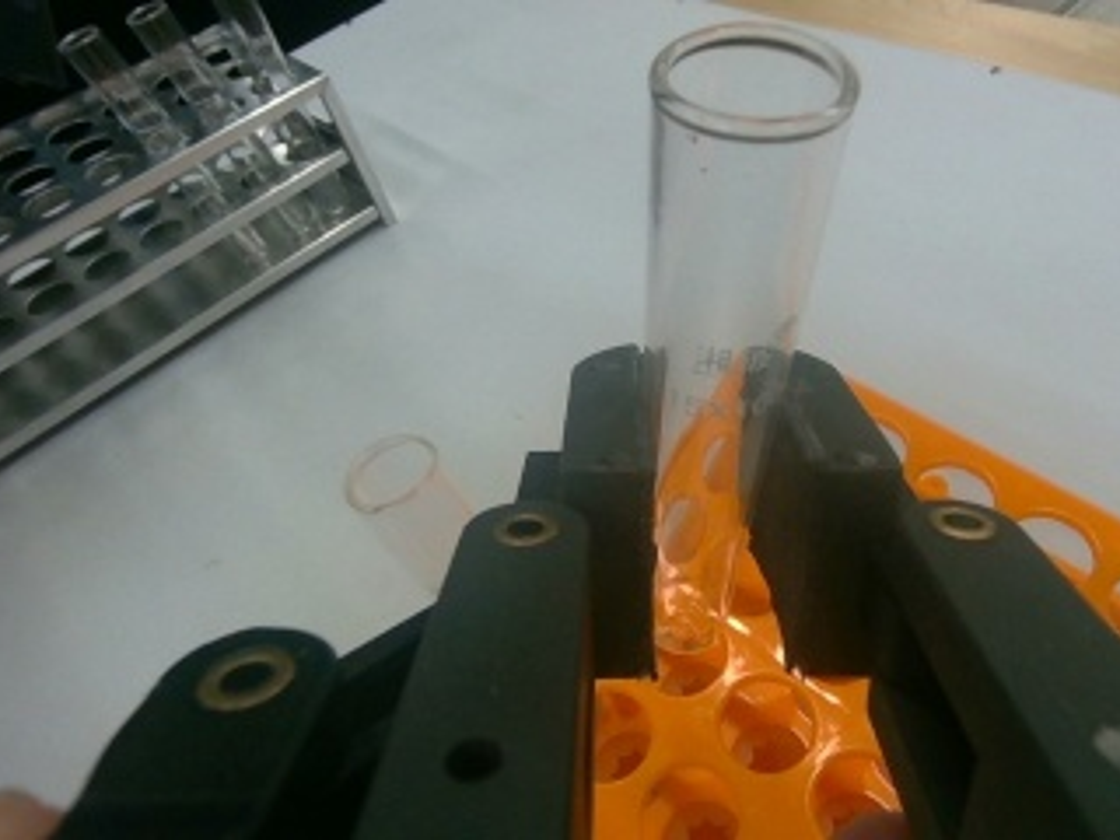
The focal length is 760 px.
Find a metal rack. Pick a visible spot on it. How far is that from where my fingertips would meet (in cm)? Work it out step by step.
Where the fingertips would meet: pixel (702, 464), depth ≈ 11.2 cm
Metal rack: pixel (68, 271), depth ≈ 29.7 cm
Forward = object depth - fingertip depth = 29.7 - 11.2 = 18.5 cm
Right of the fingertips ≈ -23.5 cm
Down from the fingertips ≈ -6.5 cm
Straight-line distance = √(forward² + right² + down²) = √(18.5² + (-23.5)² + (-6.5)²) = 30.6 cm
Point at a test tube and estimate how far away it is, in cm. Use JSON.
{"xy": [754, 85], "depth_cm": 6.8}
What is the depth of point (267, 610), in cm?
23.9
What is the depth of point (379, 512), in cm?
11.3
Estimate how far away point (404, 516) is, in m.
0.114
